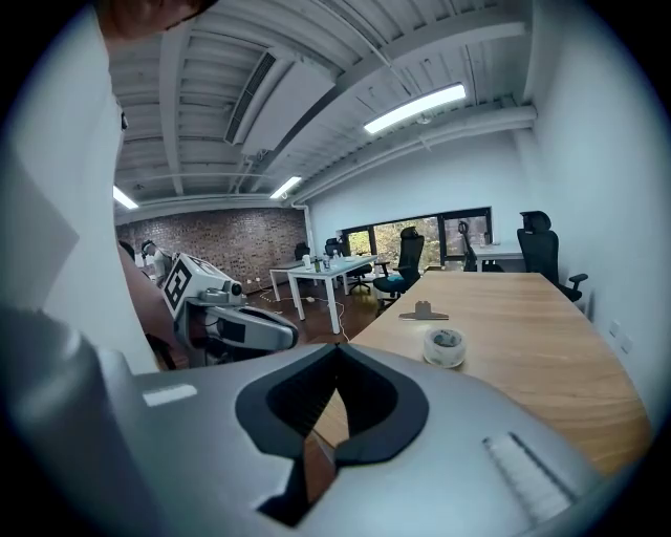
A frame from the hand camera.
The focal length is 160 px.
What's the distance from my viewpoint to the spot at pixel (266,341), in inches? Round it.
5 inches.
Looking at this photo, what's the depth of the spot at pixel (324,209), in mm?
4492 millimetres.
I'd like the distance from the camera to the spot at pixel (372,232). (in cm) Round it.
378 centimetres.
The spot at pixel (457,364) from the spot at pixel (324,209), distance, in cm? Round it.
469 centimetres.
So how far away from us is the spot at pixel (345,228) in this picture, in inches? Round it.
163 inches.
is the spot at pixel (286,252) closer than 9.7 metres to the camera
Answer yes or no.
Yes.
